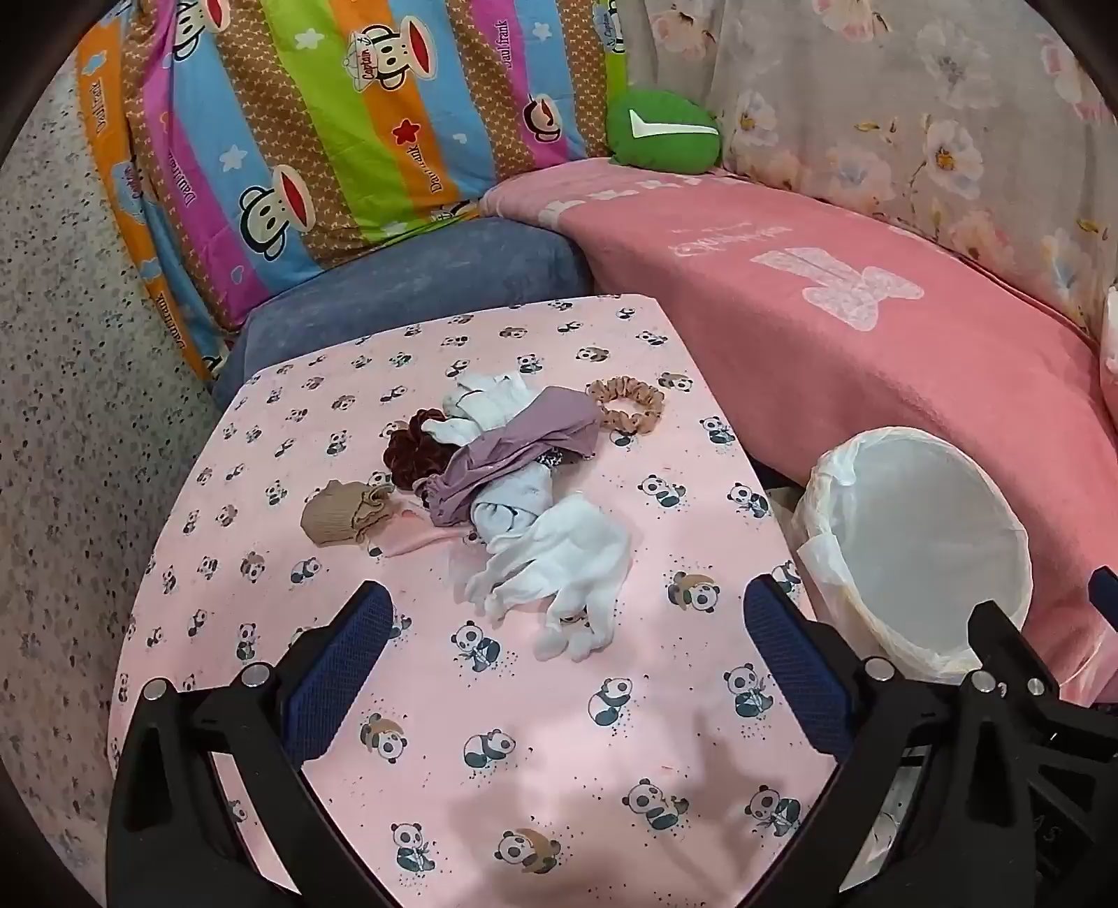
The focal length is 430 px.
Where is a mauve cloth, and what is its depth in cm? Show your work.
Location: (560, 418)
Endpoints: (423, 497), (597, 406)
Apparent size = √((597 - 423)² + (497 - 406)²) = 196 px
Physical size ≈ 15.0 cm
Depth = focal length × physical size / apparent size = 430 × 15.0 / 196 = 32.9 cm
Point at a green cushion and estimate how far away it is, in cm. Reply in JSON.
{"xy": [657, 118], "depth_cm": 96.1}
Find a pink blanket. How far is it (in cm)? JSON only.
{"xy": [824, 326], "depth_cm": 41.8}
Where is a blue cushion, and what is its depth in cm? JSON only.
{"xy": [483, 262], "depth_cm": 77.2}
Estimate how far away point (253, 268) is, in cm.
72.5
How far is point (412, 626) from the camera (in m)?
0.271
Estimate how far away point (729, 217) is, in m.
0.694
